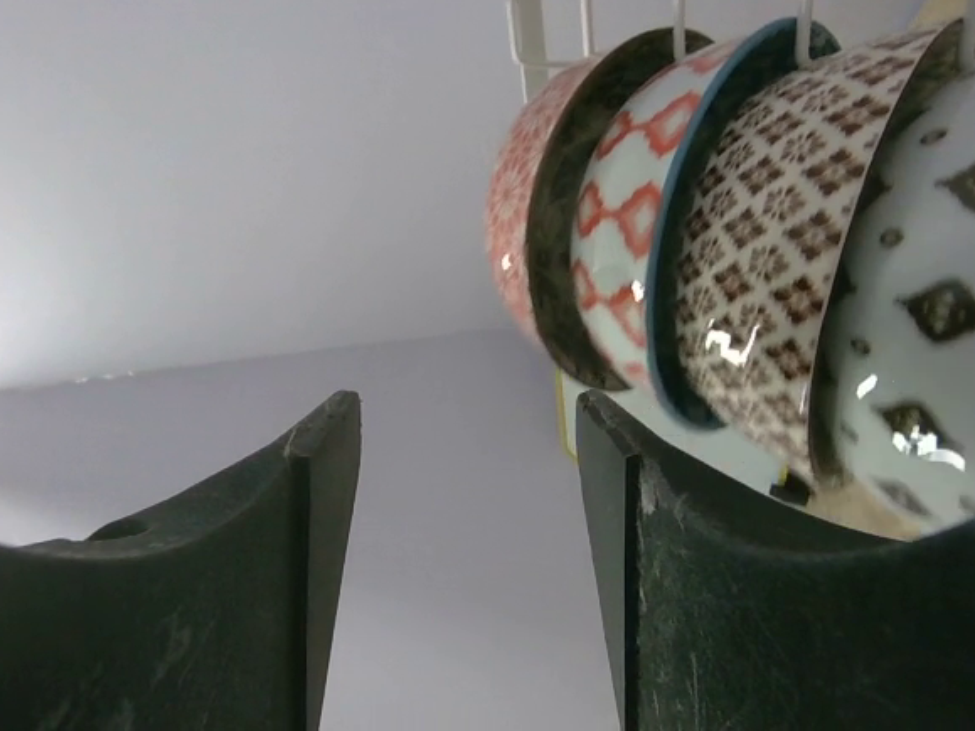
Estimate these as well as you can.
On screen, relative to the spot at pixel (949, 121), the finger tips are lower.
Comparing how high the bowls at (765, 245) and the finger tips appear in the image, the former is higher.
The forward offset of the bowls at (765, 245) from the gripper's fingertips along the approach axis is 17 mm.
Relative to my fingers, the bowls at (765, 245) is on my right.
